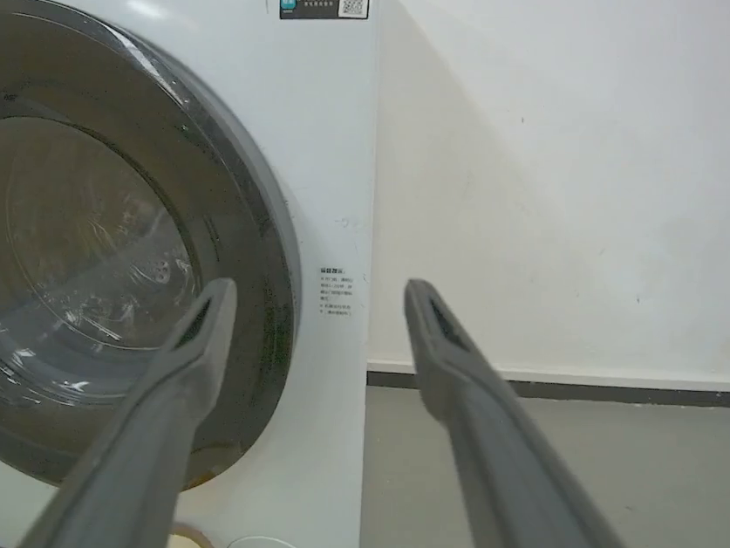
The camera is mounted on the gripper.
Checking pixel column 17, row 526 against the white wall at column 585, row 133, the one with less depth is pixel column 17, row 526.
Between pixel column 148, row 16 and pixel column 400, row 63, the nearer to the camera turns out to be pixel column 148, row 16.
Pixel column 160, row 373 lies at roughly 8 cm from the camera.
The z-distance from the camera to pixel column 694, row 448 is 89 cm.
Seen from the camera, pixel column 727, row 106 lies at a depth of 80 cm.
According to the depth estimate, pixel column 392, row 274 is 92 cm from the camera.
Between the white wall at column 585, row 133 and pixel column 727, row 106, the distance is 24 cm.
